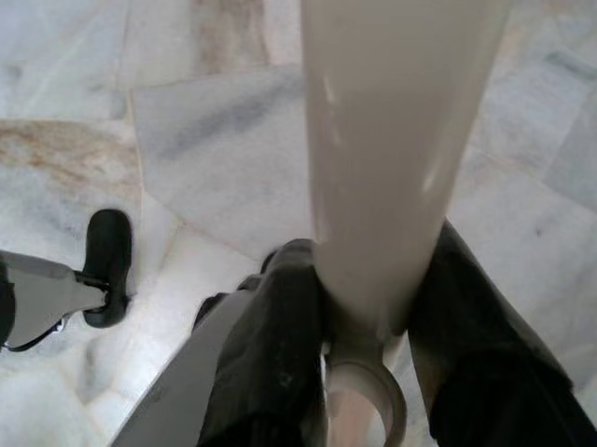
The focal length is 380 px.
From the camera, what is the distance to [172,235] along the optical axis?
2.115 ft

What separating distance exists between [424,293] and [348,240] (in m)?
0.02

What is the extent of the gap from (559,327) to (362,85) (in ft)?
2.74

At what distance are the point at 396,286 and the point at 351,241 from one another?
0.01 metres

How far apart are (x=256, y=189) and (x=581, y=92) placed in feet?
1.95

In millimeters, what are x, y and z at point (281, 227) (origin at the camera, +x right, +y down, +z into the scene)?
(-30, 15, 651)

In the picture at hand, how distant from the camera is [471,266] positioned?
0.07 m

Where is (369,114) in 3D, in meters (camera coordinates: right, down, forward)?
(0.012, -0.018, 0.065)

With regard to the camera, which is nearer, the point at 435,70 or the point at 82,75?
the point at 435,70

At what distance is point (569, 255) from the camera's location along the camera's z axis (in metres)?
0.69

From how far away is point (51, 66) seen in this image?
24.30 inches

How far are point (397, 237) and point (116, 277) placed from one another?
2.103 feet

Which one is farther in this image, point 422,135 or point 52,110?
point 52,110

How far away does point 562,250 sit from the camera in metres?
0.69

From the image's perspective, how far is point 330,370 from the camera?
77mm

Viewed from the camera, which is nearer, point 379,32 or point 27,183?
point 379,32

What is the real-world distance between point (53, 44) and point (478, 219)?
0.78 metres

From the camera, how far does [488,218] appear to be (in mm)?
676

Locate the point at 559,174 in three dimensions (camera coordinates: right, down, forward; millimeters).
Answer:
(467, -79, 675)

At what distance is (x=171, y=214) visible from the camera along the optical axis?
2.107 feet

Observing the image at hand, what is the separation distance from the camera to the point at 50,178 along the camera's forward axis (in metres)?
0.64
